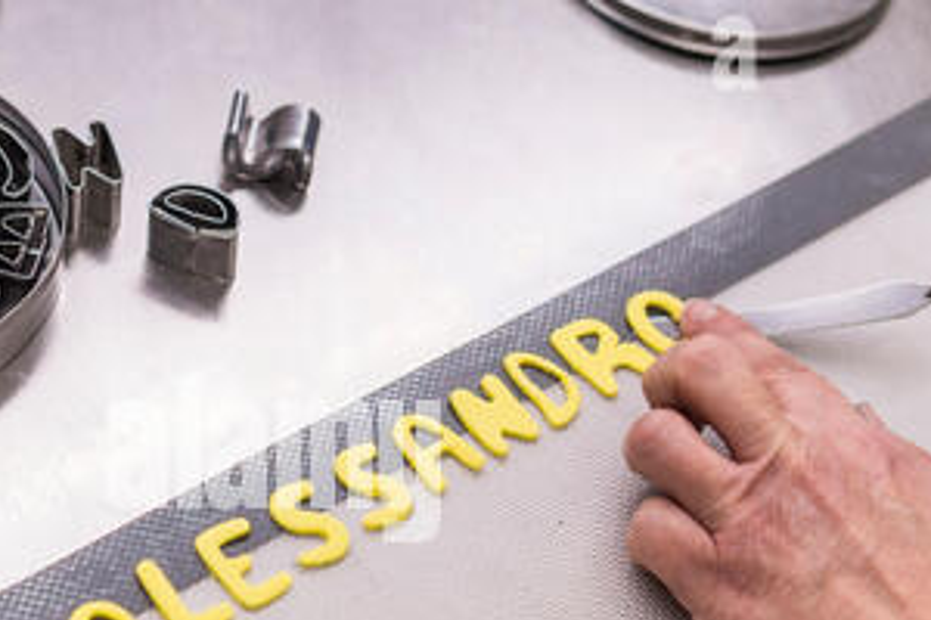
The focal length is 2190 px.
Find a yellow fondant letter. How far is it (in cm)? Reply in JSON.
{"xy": [600, 354], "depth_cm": 52.3}
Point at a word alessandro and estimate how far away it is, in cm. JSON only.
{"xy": [380, 488], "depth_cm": 49.2}
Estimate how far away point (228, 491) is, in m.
0.490
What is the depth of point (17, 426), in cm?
49.3
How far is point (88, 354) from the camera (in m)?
0.507
